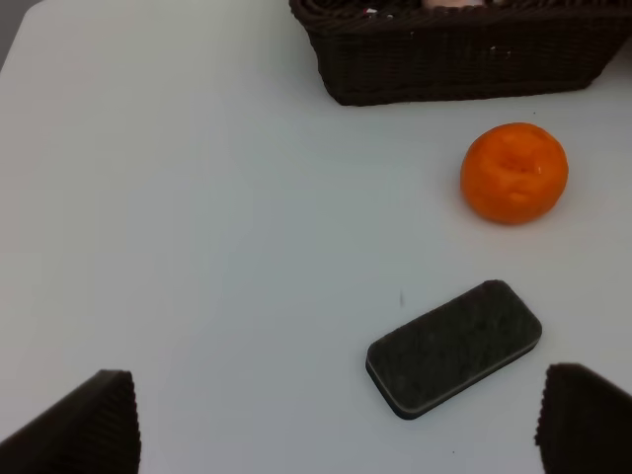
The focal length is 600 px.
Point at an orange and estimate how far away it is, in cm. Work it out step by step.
Location: (513, 173)
Endpoints: (514, 123), (514, 224)
Span in the image = 224 - 123 = 101 px
Actual span: about 7.4 cm
Depth = focal length * actual span / span in the image = 600 * 7.4 / 101 = 44.0 cm
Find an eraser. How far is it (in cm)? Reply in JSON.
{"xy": [453, 348], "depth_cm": 37.8}
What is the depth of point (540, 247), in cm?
44.1
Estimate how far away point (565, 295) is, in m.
0.418
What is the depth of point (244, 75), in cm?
54.5
